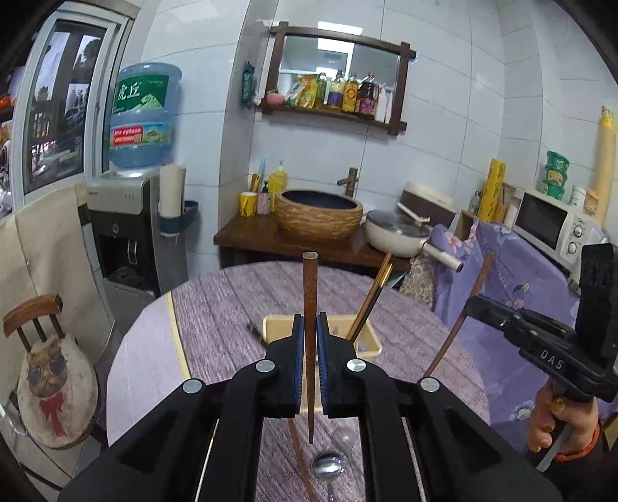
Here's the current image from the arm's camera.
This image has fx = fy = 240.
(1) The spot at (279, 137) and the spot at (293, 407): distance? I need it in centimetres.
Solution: 125.1
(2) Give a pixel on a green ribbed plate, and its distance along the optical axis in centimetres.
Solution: not found
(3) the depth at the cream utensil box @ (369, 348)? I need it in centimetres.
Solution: 29.2
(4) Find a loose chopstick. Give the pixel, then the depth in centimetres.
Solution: (299, 456), 24.7 cm
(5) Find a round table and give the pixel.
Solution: (216, 309)
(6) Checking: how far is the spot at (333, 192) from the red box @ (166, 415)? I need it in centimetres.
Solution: can't see any red box
